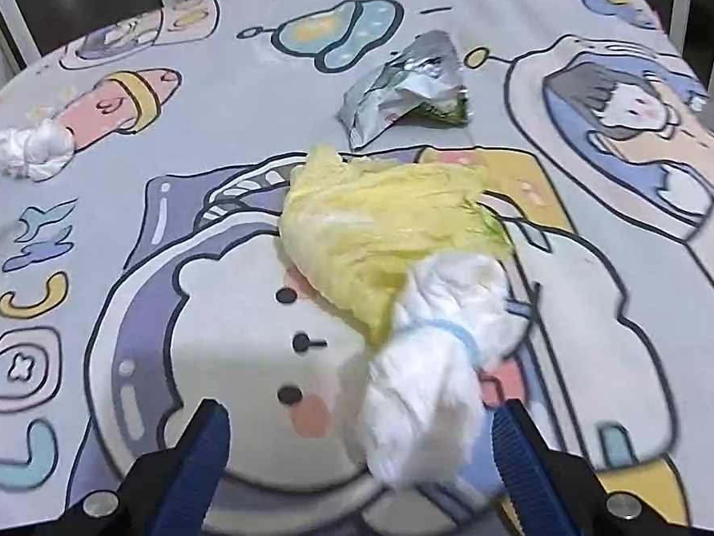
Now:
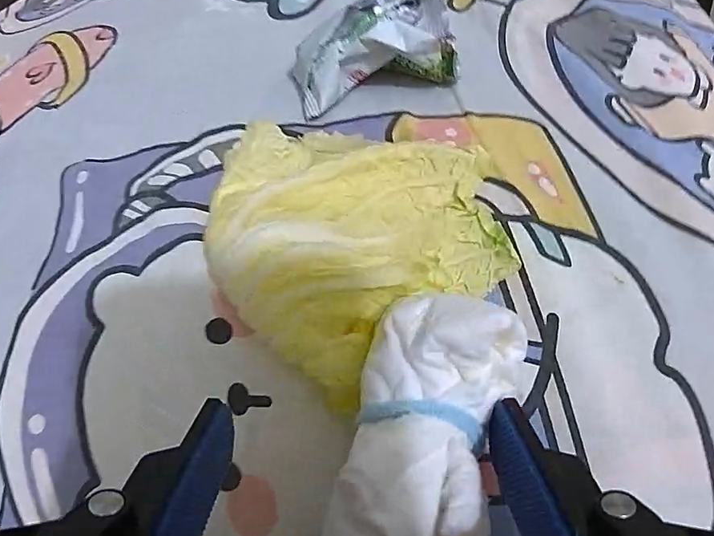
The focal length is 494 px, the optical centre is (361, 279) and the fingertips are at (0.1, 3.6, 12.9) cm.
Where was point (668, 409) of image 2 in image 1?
[626, 347]
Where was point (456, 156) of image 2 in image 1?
[466, 172]
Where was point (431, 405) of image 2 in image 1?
[438, 322]
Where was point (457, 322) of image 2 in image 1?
[453, 264]
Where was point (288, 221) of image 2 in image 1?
[344, 211]
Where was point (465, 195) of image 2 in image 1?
[472, 199]
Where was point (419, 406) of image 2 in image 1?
[430, 322]
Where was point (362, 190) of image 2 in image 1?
[396, 194]
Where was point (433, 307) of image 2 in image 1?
[439, 257]
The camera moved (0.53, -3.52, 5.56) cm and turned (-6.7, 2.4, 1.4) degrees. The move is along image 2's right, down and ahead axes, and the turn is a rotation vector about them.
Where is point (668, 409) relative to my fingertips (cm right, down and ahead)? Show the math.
Match in image 1: (626, 347)
Lens distortion: too large to triangulate
Estimated depth ~ 12.6 cm
Right of the camera ~ 9.4 cm
Down from the camera ~ 4.0 cm
Offset = (right, down, depth) - fingertips = (9.4, 4.0, 12.6) - (0.1, 3.6, 12.9) = (9.3, 0.4, -0.3) cm
Between the fingers? no
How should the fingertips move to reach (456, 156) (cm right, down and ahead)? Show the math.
Match in image 1: (466, 172)
Lens distortion: small
With the camera's turn undone = (466, 172) rotated by (6.7, -2.4, -1.4) degrees = (444, 108)
Parallax in y = 108 - 156 = -48 px
Pixels from centre = 108 - 279 = -171 px
Depth = (focal length * move down - pixels from centre * move ahead) / parallax = (494 * (-3.52) - (-171) * 5.56) / (-48) = (-1738.88 - (-950.76)) / (-48) = -788.12 / (-48) = 16.4 cm
Right of the camera ~ 3.3 cm
Down from the camera ~ -4.2 cm
Offset = (right, down, depth) - fingertips = (3.3, -4.2, 16.4) - (0.1, 3.6, 12.9) = (3.2, -7.8, 3.5) cm
Between the fingers? no
